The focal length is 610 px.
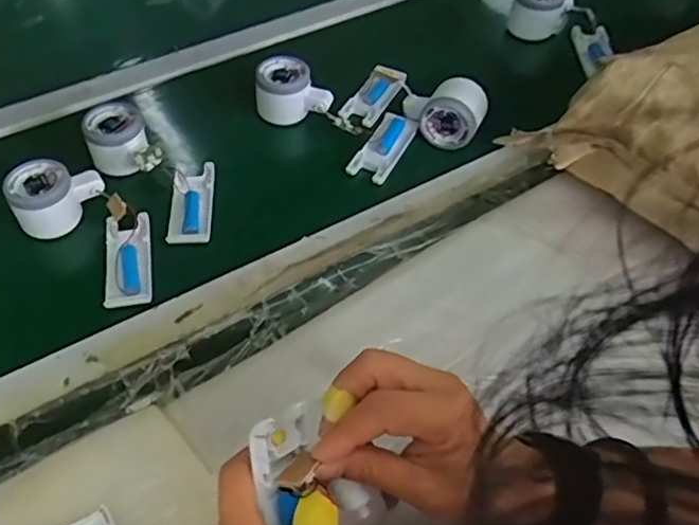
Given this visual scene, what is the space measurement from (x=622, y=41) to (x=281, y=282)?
0.922 m

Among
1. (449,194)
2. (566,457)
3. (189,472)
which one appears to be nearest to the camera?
(566,457)

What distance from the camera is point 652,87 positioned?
51.7 cm

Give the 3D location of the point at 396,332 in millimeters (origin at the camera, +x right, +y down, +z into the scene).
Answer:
(38, 58, 508)

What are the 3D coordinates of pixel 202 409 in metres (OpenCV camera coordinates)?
(-0.110, 0.110, 0.446)

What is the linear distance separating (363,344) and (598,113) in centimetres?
27.6

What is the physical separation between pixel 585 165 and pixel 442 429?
0.375 metres

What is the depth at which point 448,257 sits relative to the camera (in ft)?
1.823

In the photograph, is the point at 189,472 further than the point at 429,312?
No

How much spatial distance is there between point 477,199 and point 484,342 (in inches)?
6.23

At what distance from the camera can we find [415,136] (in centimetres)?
65.8

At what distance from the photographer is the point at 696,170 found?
48.6 cm

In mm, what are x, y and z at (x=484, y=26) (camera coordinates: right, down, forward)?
(171, -301, 803)

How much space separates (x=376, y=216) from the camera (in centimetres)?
59.4

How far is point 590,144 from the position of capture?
0.539 metres

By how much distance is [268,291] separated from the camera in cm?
52.4

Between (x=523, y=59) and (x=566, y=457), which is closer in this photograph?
(x=566, y=457)

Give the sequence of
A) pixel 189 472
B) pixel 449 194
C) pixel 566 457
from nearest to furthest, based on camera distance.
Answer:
pixel 566 457 → pixel 189 472 → pixel 449 194

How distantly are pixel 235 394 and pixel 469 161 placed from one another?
0.353m

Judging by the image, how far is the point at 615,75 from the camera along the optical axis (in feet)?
1.741

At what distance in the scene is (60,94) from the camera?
67.4 centimetres

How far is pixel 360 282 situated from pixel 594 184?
0.240 m

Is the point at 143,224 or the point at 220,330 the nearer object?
the point at 220,330
